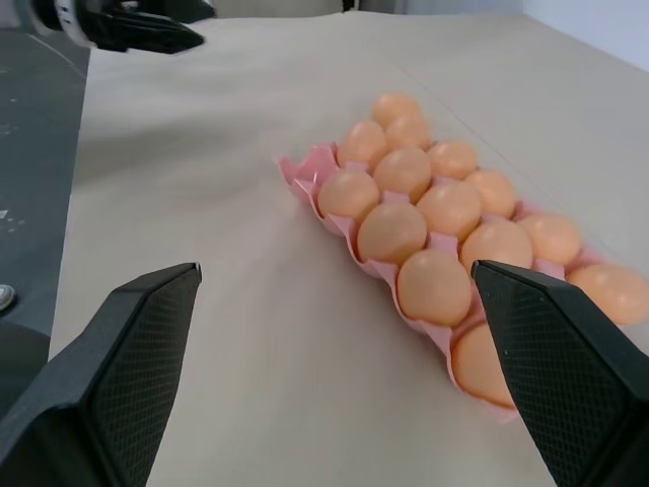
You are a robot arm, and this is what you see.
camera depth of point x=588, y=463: 2.4 inches
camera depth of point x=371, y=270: 9.8 inches
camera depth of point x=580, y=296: 2.9 inches
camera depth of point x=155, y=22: 12.2 inches
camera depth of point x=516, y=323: 3.3 inches
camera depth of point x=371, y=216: 9.7 inches
